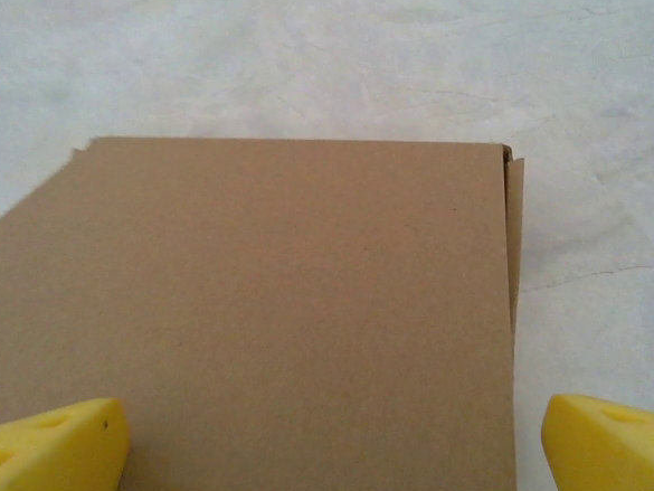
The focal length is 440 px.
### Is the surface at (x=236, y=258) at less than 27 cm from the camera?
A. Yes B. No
A.

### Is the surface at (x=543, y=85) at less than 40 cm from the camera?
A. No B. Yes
B.

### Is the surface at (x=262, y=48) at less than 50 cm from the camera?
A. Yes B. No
A.

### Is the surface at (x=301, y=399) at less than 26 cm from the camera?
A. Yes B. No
A.

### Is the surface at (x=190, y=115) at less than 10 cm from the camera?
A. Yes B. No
B.

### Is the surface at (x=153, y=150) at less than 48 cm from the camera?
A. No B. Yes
B.

